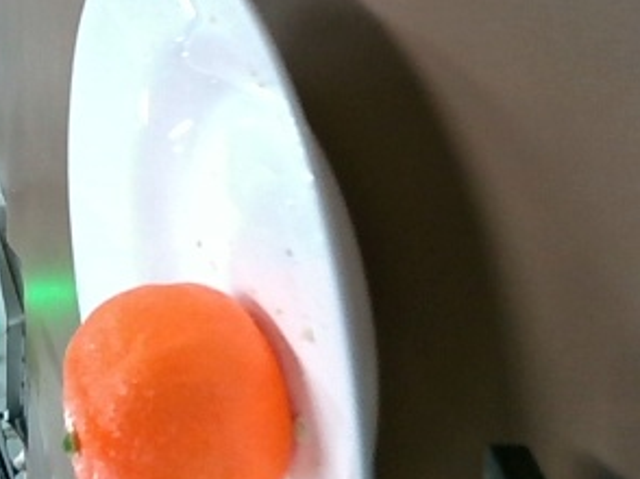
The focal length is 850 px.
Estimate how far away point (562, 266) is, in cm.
14.4
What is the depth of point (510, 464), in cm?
13.6
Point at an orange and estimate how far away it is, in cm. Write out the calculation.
Pixel: (175, 397)
Opposite edges: (69, 441), (284, 385)
Span in pixels = √((284 - 69)² + (441 - 385)²) = 222 px
Real span ≈ 6.0 cm
Depth = focal length × real span / span in pixels = 850 × 6.0 / 222 = 23.0 cm
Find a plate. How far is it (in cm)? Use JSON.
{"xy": [199, 175], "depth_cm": 26.5}
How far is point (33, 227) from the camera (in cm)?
62.2
